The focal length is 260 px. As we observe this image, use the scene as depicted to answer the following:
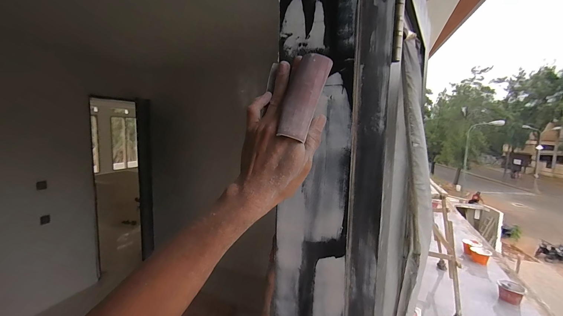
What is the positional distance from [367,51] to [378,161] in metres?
0.13

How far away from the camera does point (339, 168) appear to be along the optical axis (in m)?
0.31

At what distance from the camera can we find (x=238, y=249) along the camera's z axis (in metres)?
2.67

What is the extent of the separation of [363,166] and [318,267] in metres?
0.14

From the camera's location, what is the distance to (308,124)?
11.00 inches

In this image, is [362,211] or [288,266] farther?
[288,266]

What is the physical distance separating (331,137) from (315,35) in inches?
4.88

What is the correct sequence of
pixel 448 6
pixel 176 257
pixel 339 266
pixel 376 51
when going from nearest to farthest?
pixel 176 257 → pixel 376 51 → pixel 339 266 → pixel 448 6

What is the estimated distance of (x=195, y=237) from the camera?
0.27 m

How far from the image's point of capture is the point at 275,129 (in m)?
0.28

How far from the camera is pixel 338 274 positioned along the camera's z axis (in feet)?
1.05

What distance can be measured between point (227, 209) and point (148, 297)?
0.11m

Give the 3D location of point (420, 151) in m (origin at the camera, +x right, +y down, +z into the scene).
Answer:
(0.244, -0.011, 0.448)

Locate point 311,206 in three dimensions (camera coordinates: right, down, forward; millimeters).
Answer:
(38, 62, 328)

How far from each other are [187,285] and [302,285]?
0.15m

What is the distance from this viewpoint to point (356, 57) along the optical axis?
0.957 ft

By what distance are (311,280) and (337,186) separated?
13.2cm

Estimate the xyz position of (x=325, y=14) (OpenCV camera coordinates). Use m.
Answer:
(0.051, -0.168, 0.298)

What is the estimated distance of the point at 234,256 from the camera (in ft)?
8.74

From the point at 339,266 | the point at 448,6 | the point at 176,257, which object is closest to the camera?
the point at 176,257

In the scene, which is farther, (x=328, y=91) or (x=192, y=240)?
(x=328, y=91)

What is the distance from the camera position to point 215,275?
2.63 m

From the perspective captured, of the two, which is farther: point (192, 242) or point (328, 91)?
point (328, 91)
